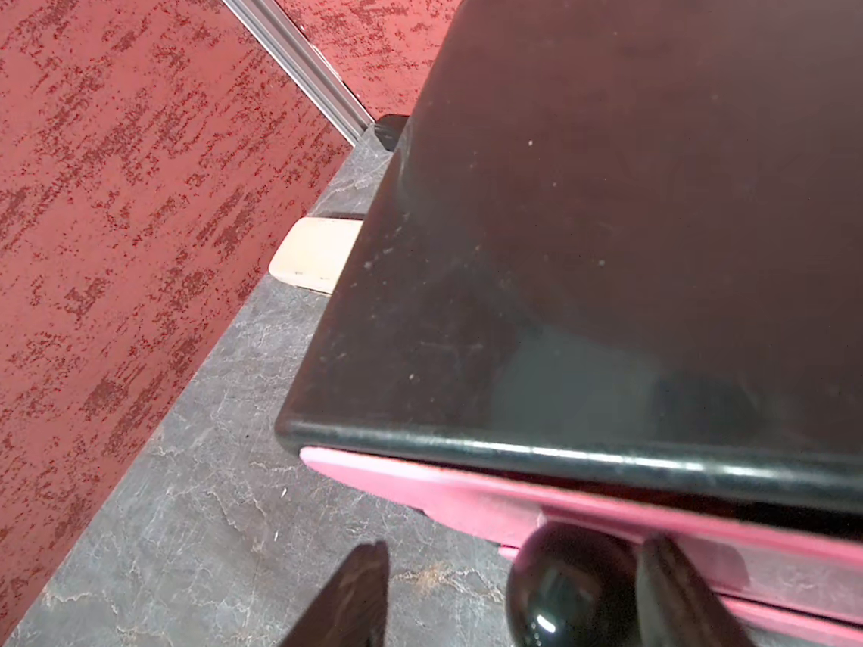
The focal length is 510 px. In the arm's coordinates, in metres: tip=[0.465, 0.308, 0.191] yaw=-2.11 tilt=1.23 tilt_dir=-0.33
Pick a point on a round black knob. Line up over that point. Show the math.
Round black knob: at (572, 573)
Spot straight below the gripper: (528, 583)
Gap right in the image ~ 0.009 m
Gap up in the image ~ 0.001 m
Image right, in the arm's axes = (cos(yaw), sin(yaw)) = (cos(-2.11), sin(-2.11)) = (-0.513, -0.858)
Image up, in the arm's axes = (-sin(yaw), cos(yaw)) = (0.858, -0.513)
Move = gap right * image right + gap up * image up = 0.009 * (-0.513, -0.858) + 0.001 * (0.858, -0.513) = (-0.004, -0.008) m
Goal = tip + move = (0.465, 0.308) + (-0.004, -0.008) = (0.461, 0.300) m
Distance to move = sqrt((-0.004)**2 + (-0.008)**2) = 0.009 m
Lined up before moving (within 0.02 m)? 0.009 < 0.02, so yes
